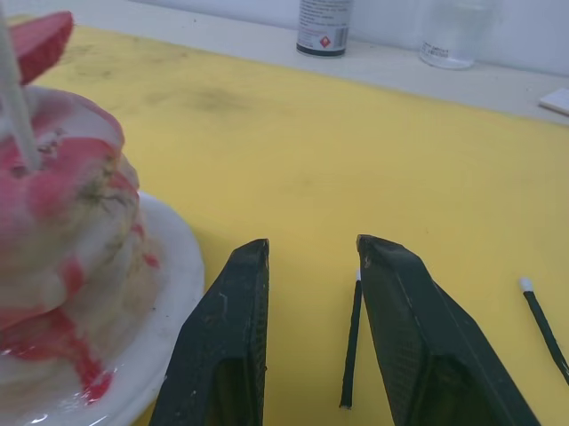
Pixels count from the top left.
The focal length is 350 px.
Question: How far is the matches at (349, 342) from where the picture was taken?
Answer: 11.8 centimeters.

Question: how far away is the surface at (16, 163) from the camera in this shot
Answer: 6.6 centimeters.

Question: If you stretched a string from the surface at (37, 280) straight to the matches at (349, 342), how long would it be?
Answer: 9.2 centimeters.

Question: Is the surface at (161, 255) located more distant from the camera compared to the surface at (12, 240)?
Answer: Yes.

